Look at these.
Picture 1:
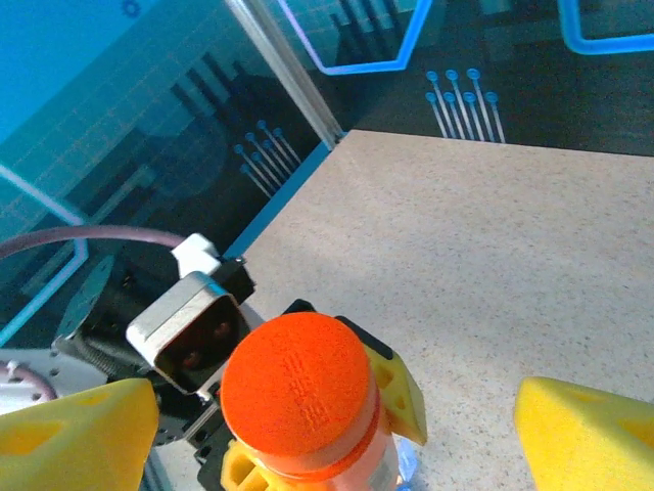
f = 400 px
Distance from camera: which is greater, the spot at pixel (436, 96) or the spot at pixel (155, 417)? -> The spot at pixel (436, 96).
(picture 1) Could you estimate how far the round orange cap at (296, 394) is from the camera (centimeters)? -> 12.1 centimetres.
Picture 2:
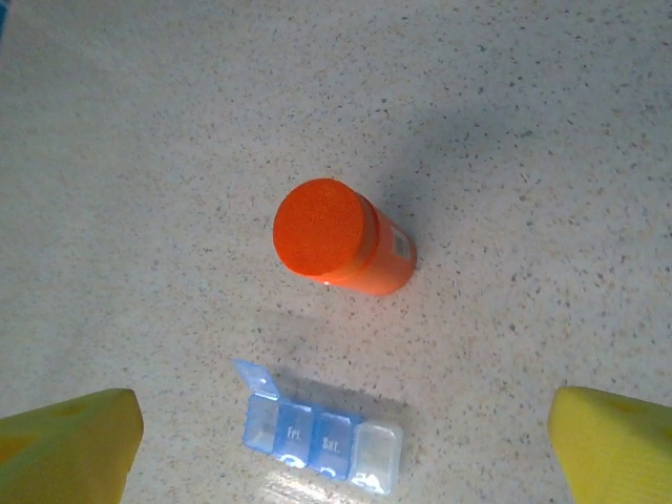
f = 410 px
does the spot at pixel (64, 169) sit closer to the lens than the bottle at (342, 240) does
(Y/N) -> N.
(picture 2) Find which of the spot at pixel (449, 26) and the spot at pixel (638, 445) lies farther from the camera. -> The spot at pixel (449, 26).
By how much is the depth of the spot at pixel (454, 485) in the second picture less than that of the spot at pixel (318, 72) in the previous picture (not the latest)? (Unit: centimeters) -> 55.7 centimetres.
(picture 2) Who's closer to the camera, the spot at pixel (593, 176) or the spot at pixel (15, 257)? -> The spot at pixel (593, 176).
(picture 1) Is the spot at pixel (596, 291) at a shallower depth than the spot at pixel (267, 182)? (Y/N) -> Y.
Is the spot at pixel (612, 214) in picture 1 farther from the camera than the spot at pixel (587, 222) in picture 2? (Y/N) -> Y.
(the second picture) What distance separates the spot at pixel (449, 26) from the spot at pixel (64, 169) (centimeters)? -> 44.4 centimetres.
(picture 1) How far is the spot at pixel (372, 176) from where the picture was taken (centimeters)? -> 75.5 centimetres.
